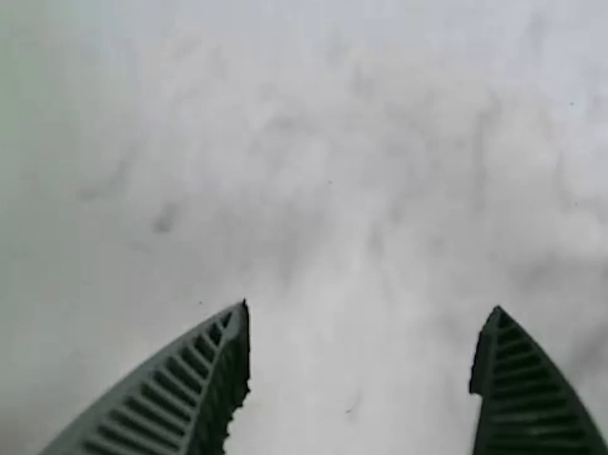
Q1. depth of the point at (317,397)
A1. 6.4 in

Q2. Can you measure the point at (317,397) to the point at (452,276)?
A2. 2.0 in

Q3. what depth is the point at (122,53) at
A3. 6.9 in

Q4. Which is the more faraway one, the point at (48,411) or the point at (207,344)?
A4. the point at (48,411)

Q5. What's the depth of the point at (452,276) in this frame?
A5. 6.6 in

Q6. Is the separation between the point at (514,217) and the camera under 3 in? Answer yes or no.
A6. no

